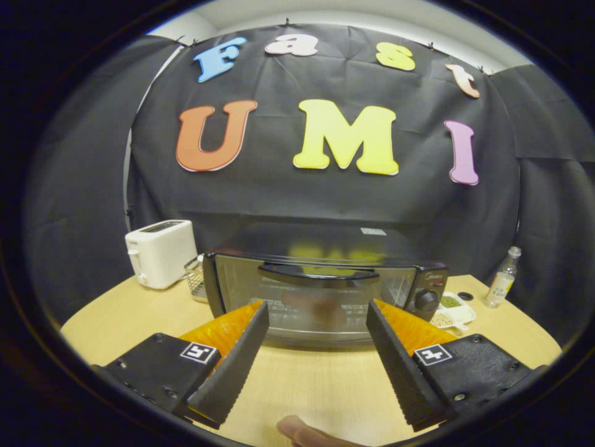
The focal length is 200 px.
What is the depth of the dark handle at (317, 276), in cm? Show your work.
Actual span: about 14.0 cm
Endpoints: (260, 273), (377, 281)
Span in pixels = sqrt((377 - 260)^2 + (281 - 273)^2) = 117 px
Depth = focal length * actual span / span in pixels = 200 * 14.0 / 117 = 23.9 cm
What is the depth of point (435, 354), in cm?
6.5
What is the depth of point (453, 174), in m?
0.61
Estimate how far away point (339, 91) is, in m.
0.57
